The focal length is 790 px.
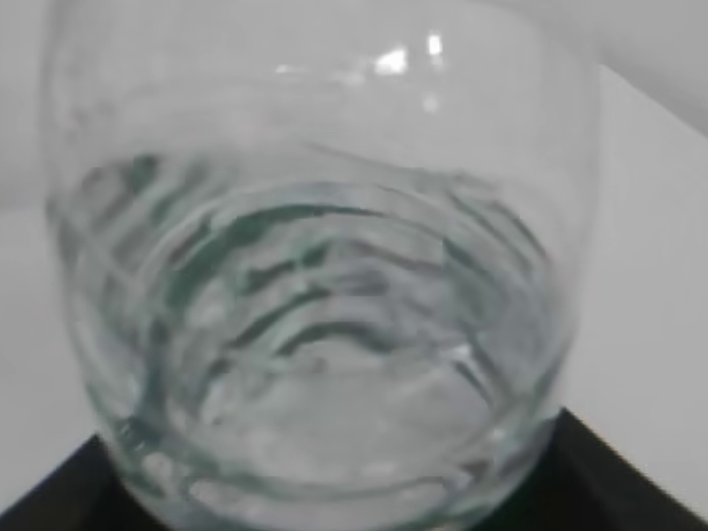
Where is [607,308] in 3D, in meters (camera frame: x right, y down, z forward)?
(0.100, 0.017, 0.314)

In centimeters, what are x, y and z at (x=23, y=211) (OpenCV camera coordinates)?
(-11.3, -1.8, 27.0)

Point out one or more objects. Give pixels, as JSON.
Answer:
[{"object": "water-filled bottle", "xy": [322, 329]}]

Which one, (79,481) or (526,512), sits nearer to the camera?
(79,481)

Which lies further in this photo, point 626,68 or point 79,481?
point 626,68

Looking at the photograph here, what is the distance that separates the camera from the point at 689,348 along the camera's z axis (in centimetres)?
31.0

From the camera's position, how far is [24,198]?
0.901 feet

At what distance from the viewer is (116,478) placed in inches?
3.64

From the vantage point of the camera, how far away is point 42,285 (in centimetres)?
25.0

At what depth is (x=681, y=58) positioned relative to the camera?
42.4 centimetres

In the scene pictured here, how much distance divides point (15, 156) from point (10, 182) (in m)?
0.015

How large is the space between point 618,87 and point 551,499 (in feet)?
1.298

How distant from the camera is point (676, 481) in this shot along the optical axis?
26.1cm

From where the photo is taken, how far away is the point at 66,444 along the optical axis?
21.4 cm

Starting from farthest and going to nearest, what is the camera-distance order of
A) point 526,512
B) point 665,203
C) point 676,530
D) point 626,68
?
point 626,68, point 665,203, point 526,512, point 676,530

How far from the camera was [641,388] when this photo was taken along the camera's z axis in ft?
0.944

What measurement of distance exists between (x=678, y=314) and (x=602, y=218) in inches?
2.25

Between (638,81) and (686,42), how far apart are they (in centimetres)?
3.6
